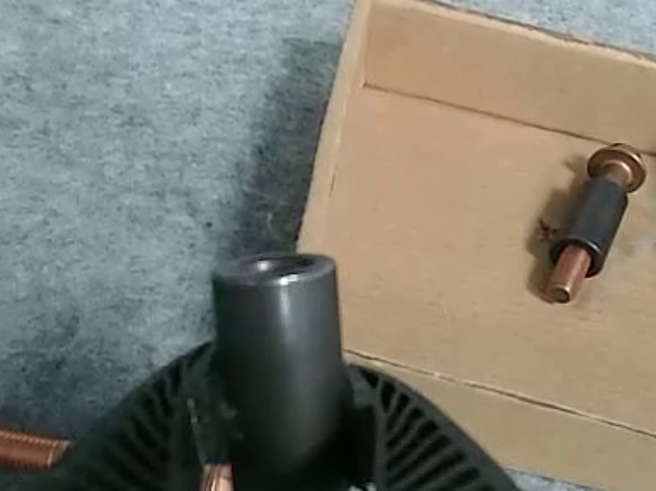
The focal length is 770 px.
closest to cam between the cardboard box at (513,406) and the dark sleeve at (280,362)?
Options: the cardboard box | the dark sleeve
the dark sleeve
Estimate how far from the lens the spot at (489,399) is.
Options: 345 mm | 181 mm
181 mm
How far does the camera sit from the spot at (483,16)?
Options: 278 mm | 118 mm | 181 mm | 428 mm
278 mm
